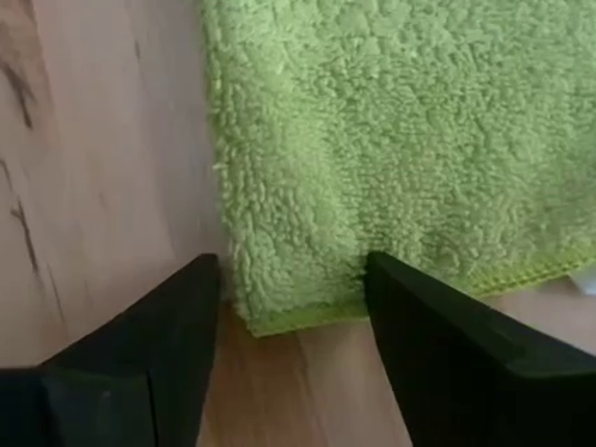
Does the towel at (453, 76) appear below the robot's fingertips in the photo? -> No.
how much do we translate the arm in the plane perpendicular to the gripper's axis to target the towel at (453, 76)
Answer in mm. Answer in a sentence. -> The sideways and vertical offset from the gripper's axis to the towel is 41 millimeters right and 43 millimeters up.
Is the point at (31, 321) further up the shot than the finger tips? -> No.
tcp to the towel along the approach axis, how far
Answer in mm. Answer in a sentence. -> Along the tool axis, the towel sits beyond the tool tip by 25 millimeters.
